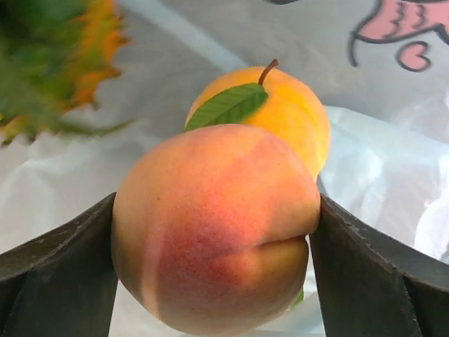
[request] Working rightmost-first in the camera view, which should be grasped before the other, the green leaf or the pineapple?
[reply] the green leaf
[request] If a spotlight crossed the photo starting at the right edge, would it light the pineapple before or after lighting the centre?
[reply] after
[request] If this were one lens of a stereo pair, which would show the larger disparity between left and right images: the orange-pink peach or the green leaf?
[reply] the orange-pink peach
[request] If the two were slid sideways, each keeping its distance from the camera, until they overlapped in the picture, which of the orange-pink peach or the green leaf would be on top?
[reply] the orange-pink peach
